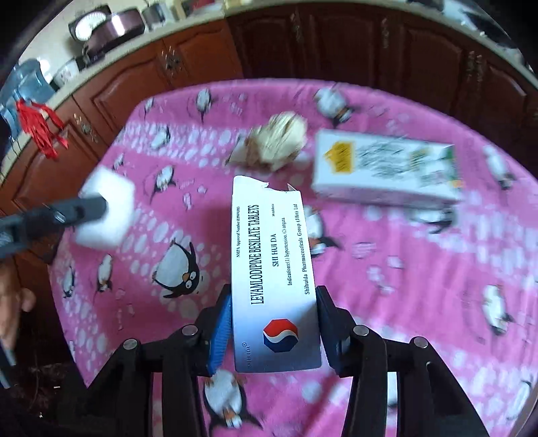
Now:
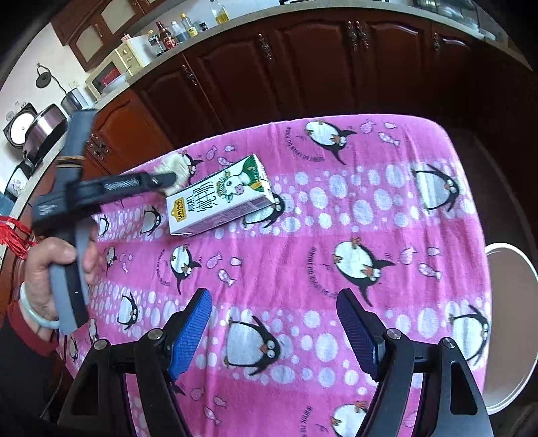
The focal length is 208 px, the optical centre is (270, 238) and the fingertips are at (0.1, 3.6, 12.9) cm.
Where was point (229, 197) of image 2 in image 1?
[423, 180]
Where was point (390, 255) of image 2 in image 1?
[513, 312]
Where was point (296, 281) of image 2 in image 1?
[453, 312]
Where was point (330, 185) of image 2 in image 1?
[493, 219]
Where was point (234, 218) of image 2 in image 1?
[403, 205]
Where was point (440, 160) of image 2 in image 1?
out of view
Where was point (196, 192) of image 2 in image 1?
[375, 149]
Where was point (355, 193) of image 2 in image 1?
[506, 239]
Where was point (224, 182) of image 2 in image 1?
[420, 158]
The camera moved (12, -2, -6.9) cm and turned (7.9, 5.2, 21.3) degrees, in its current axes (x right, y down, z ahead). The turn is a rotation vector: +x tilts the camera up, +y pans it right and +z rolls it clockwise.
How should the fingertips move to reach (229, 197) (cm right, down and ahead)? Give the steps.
In image 1: (423, 180)
Lens distortion: too large to triangulate
Depth by eye ≈ 20.0 cm
Right of the camera ≈ -4.1 cm
Down from the camera ≈ -4.0 cm
Offset = (right, down, depth) - fingertips = (-4.1, -4.0, 20.0) - (0.1, 3.6, 12.9) = (-4.2, -7.6, 7.1) cm
Between the fingers? no
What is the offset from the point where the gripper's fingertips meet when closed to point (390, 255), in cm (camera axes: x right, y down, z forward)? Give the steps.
In image 1: (513, 312)
Lens distortion: too large to triangulate
Depth by eye ≈ 16.0 cm
Right of the camera ≈ 10.5 cm
Down from the camera ≈ 1.5 cm
Offset = (right, down, depth) - fingertips = (10.5, 1.5, 16.0) - (0.1, 3.6, 12.9) = (10.4, -2.1, 3.1) cm
Between the fingers? no
